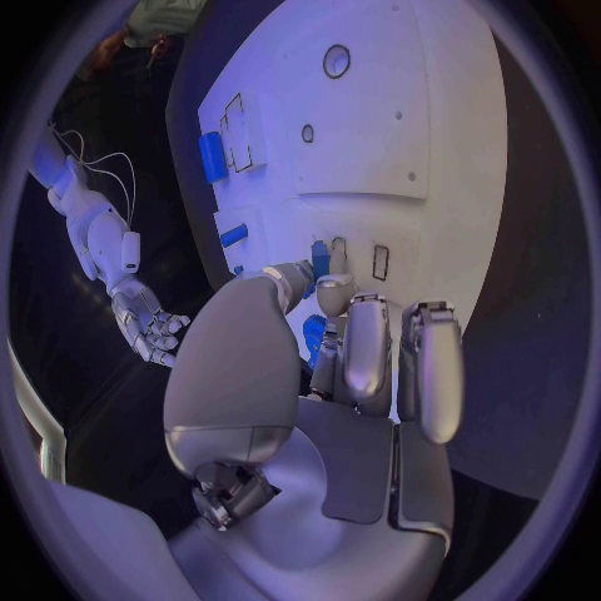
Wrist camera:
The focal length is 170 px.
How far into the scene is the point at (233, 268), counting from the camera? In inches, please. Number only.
12.0

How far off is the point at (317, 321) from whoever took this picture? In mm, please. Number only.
213

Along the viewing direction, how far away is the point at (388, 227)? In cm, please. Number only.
11.1

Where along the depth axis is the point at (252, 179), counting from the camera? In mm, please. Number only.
188

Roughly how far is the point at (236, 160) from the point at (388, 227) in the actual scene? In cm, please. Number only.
17.5

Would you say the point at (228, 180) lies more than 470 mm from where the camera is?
No

